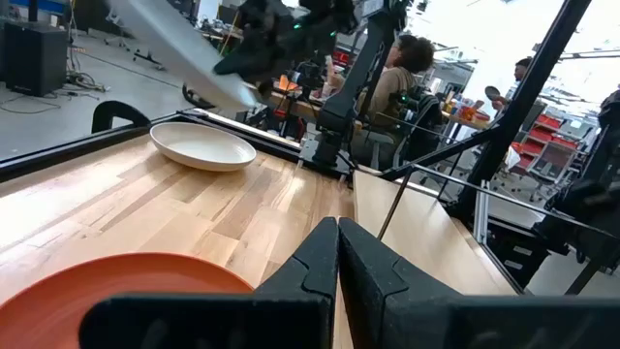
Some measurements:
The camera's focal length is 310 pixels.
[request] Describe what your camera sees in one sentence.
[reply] A wooden tabletop in a busy workshop or lab holds an orange-red plate and a white oval dish, with a blurred pale object and robot arm above it, my dark gripper in front, and people in the background.
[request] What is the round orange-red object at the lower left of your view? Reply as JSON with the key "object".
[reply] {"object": "plate"}
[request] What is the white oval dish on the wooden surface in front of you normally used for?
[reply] It is normally used for holding or serving food.
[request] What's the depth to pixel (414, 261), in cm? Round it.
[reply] 48
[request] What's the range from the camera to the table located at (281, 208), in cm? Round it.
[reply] 53
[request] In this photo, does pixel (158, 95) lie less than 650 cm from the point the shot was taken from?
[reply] Yes.
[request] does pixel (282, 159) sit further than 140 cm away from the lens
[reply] No.
